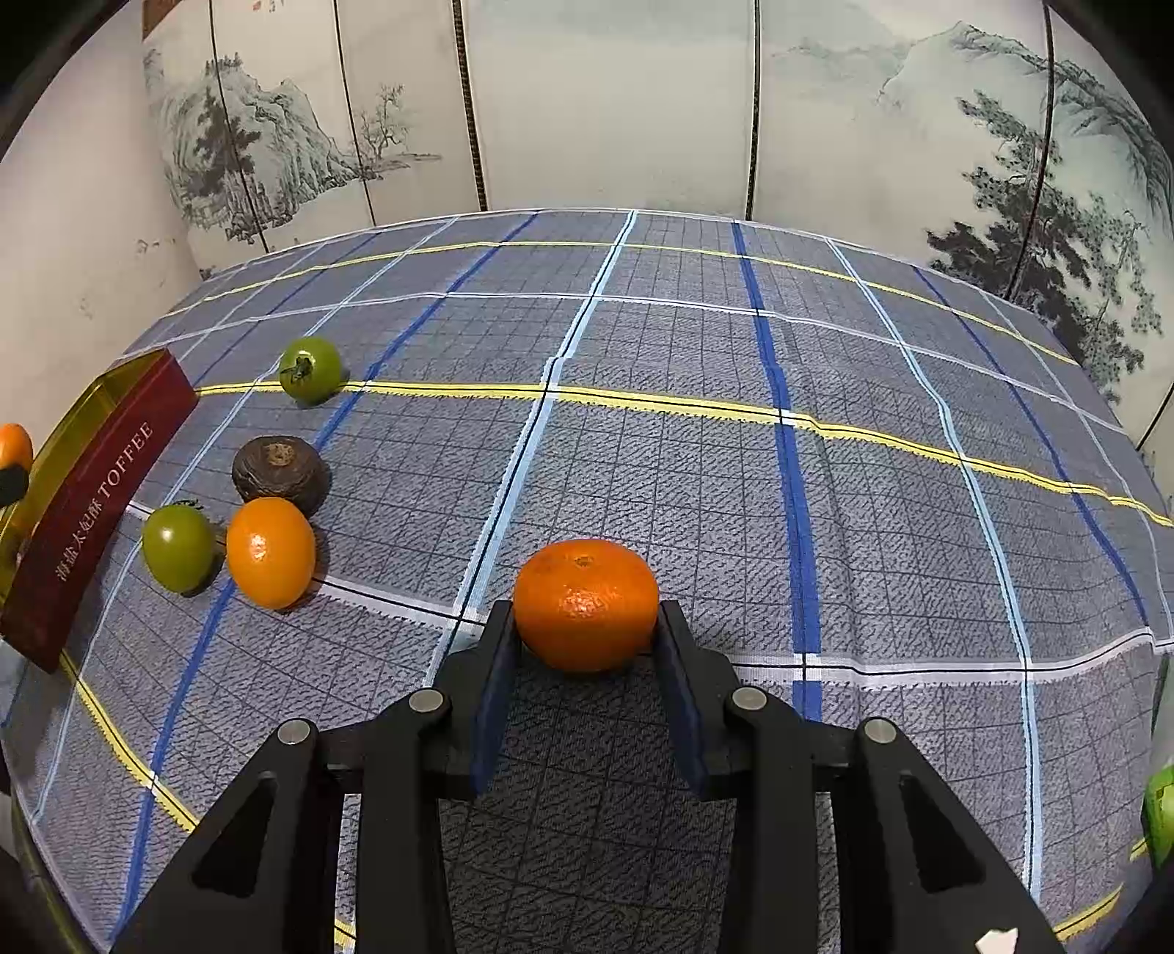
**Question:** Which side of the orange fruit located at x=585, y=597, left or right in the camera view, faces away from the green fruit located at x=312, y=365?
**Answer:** Right

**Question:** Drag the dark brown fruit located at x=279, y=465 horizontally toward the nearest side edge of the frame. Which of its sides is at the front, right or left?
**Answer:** Left

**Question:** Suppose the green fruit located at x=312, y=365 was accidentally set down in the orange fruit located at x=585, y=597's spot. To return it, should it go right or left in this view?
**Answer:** Left

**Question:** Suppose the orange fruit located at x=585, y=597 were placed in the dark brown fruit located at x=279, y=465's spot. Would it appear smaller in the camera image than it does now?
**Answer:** Yes

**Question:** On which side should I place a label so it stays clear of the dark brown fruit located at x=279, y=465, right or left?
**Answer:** Right

